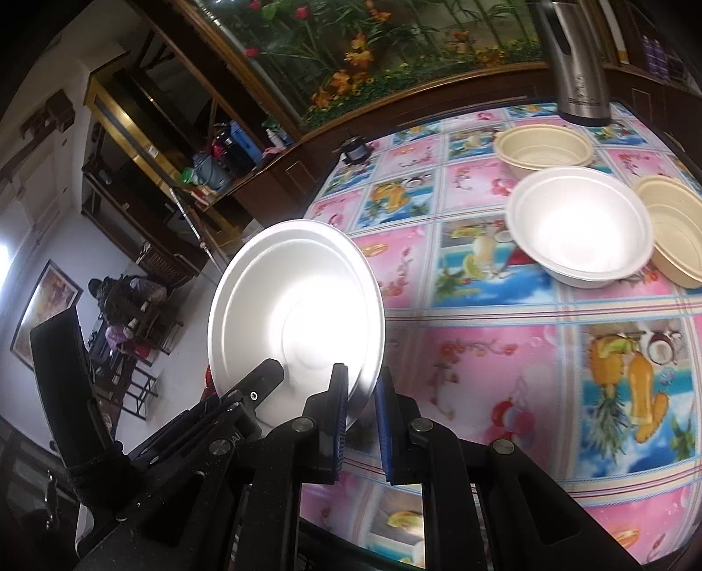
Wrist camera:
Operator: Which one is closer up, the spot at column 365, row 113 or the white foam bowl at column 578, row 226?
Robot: the white foam bowl at column 578, row 226
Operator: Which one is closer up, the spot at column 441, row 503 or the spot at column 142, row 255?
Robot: the spot at column 441, row 503
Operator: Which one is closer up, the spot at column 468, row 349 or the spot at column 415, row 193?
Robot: the spot at column 468, row 349
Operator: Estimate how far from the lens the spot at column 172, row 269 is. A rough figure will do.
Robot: ~3261 millimetres
